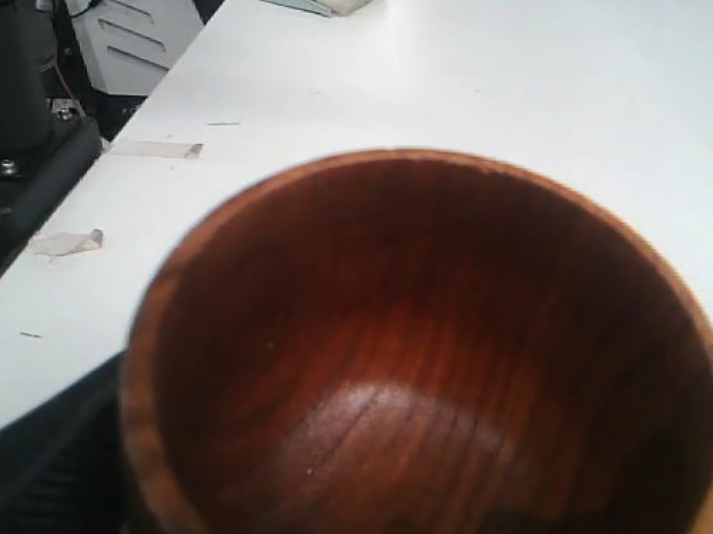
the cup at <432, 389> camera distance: 13.1 cm
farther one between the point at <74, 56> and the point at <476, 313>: The point at <74, 56>
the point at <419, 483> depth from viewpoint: 12.2 cm
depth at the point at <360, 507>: 11.8 cm
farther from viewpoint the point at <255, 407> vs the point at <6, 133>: The point at <6, 133>
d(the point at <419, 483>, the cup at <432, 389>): 1.7 cm
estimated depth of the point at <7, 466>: 7.7 cm
